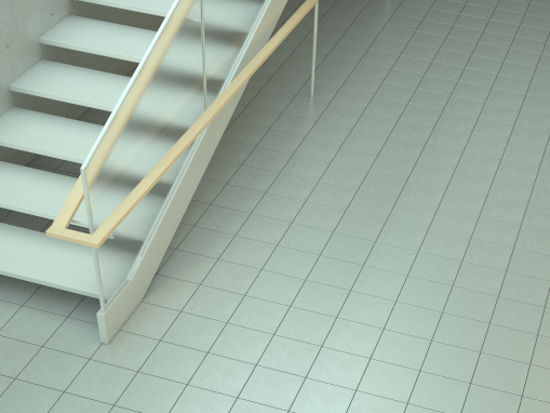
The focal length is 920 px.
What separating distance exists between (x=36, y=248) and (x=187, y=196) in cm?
108

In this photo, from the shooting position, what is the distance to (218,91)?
275 inches

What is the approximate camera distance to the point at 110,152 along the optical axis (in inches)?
218

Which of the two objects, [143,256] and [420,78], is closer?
[143,256]

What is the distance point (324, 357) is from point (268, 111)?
3.31 m

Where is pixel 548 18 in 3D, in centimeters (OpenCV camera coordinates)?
(292, -191, 1065)

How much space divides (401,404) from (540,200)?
274cm

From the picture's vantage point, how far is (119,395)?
5405 mm

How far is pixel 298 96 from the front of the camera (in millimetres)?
8847

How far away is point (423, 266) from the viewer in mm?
6640

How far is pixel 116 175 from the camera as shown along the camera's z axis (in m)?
5.64

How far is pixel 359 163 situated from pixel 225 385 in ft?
9.52

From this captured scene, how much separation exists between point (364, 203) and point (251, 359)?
6.73 ft

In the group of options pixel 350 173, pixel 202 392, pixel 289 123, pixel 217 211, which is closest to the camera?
pixel 202 392

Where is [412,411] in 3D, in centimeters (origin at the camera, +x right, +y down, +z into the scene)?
(81, 117, 534)

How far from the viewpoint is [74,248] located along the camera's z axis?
6.39 m

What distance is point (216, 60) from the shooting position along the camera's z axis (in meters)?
6.85

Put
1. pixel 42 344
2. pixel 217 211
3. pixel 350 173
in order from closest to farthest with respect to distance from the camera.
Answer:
1. pixel 42 344
2. pixel 217 211
3. pixel 350 173

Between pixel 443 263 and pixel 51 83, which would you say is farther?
pixel 51 83

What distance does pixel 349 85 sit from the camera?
9078mm

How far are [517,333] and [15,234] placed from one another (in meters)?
3.43

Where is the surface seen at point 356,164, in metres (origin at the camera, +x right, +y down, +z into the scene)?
(0.66, -0.31, 7.84)

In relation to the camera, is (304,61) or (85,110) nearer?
(85,110)
